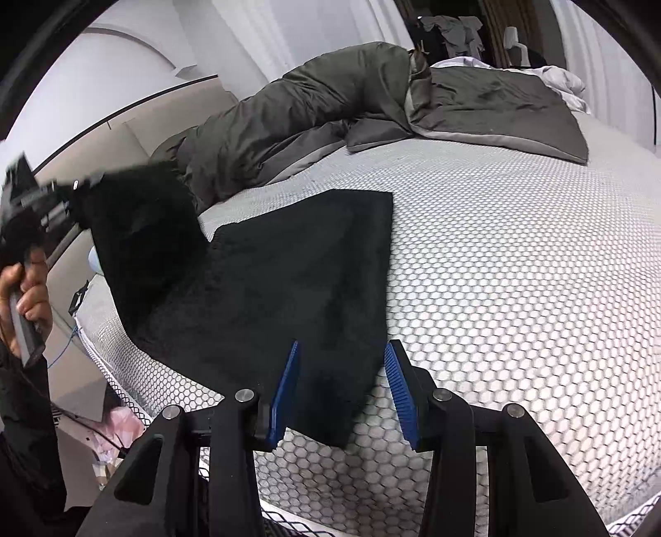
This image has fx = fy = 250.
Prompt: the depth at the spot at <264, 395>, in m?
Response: 0.078 metres

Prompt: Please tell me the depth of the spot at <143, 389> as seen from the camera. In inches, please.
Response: 8.9 inches

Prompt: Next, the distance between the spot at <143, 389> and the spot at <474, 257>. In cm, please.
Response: 41.1 centimetres

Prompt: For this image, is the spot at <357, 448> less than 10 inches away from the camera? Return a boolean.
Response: true

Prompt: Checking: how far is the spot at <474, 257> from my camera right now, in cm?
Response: 23.1 centimetres

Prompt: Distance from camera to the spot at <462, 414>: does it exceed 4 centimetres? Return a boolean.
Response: true

